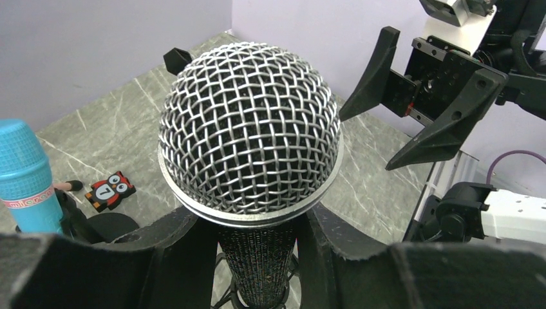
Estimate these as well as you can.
how far past the surface at 213,140 is the surface at 257,271, depth-wise
A: 3.4 inches
B: 2.4 inches
Answer:
B
How far back from the lens is the surface at 98,68?
A: 23.5 inches
B: 11.9 inches
Answer:
A
Estimate the distance between the camera and the surface at 342,174.
A: 64.6 inches
B: 39.3 inches
C: 106.2 inches
D: 23.9 inches
Answer:
D
Along the viewing direction, how far away is the surface at 523,176?
A: 15.0 inches
B: 44.5 inches
C: 25.9 inches
Answer:
C
in the picture how much farther away the surface at 158,108 is than the surface at 285,76
A: 32.2 inches
B: 22.2 inches
C: 46.7 inches
Answer:
B
